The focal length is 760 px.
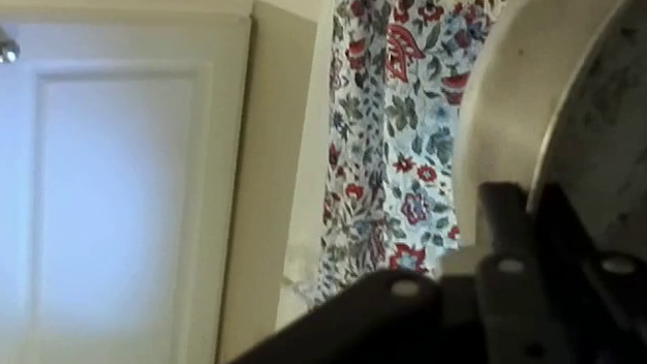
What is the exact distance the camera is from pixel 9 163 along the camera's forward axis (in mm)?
1017

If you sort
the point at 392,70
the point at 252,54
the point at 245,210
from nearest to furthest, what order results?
1. the point at 392,70
2. the point at 252,54
3. the point at 245,210

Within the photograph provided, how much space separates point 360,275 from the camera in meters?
0.929

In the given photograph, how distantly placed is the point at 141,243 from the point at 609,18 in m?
1.114

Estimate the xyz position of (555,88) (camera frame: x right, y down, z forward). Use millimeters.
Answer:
(47, -19, 150)

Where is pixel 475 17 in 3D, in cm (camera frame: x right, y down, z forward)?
(14.0, -15.1, 67.7)

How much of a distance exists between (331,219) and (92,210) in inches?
15.06

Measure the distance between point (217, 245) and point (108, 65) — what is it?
1.264ft

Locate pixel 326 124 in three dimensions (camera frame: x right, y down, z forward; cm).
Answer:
(0.4, -7.7, 101.6)

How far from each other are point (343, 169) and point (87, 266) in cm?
47.7

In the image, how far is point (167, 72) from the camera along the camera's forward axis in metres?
1.080

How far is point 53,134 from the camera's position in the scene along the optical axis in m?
1.031

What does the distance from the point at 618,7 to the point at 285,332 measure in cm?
8.9

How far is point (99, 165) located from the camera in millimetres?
1093

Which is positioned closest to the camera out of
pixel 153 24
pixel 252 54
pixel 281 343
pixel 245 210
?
pixel 281 343

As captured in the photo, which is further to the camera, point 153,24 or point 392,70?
point 153,24

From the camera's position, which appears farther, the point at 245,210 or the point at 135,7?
the point at 245,210

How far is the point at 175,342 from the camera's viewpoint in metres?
1.334

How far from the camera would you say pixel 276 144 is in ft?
3.764

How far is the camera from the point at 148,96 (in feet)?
3.550

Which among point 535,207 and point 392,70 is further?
point 392,70

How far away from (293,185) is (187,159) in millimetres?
170

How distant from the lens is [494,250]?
0.432 ft
